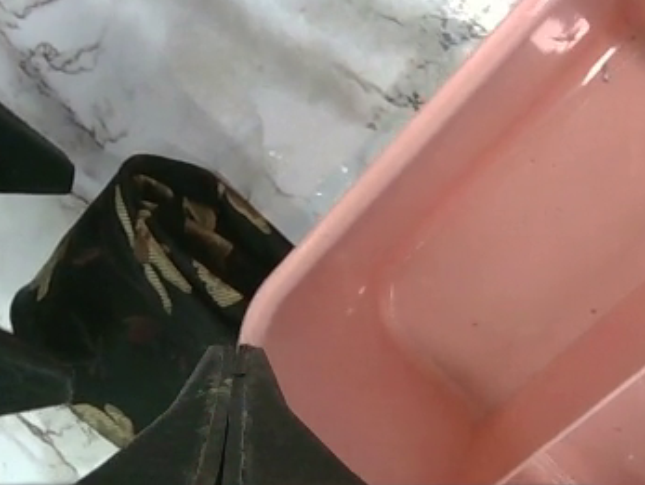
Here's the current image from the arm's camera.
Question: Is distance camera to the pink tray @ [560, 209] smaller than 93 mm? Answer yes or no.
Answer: No.

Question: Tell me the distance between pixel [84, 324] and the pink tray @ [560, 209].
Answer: 137 mm.

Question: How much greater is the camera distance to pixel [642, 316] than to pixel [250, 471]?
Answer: 110 mm.

